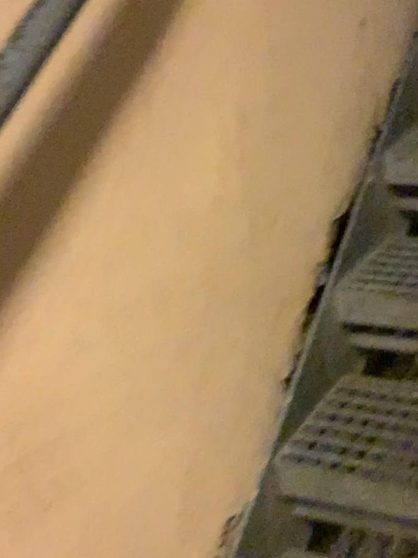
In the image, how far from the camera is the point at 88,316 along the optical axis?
1.17 meters

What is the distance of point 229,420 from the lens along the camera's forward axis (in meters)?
1.52

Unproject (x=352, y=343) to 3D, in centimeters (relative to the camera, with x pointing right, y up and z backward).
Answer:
(25, -11, -166)

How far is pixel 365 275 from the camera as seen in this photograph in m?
1.71

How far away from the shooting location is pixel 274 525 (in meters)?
1.48

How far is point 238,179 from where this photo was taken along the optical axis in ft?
4.90

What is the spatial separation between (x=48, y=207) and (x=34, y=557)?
391 millimetres

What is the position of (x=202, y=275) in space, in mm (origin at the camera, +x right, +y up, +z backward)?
(-9, 5, -1414)

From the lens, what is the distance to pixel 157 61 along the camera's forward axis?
1.28 metres

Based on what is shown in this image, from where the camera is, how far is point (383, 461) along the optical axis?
59.2 inches

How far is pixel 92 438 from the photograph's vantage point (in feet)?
3.93

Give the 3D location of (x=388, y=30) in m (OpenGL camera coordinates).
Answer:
(0.38, 0.53, -2.03)

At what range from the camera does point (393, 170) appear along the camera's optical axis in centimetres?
180
